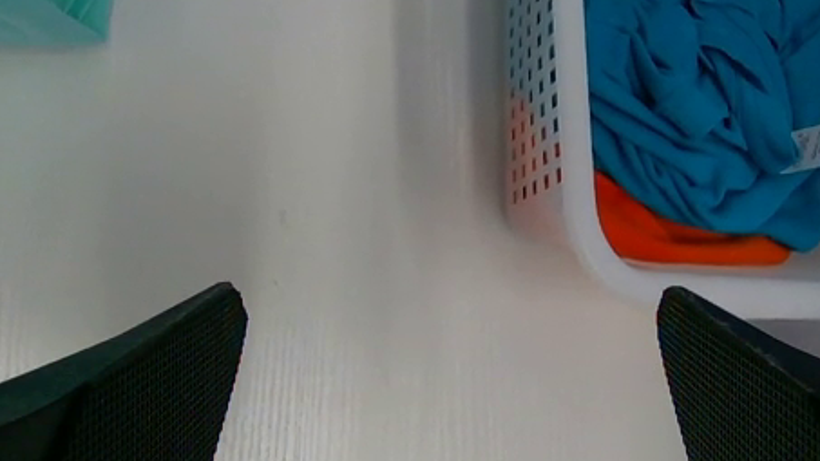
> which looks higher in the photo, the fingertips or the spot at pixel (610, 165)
the spot at pixel (610, 165)
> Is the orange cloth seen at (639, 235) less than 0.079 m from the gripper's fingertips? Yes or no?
no
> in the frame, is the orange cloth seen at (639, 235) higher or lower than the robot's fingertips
higher
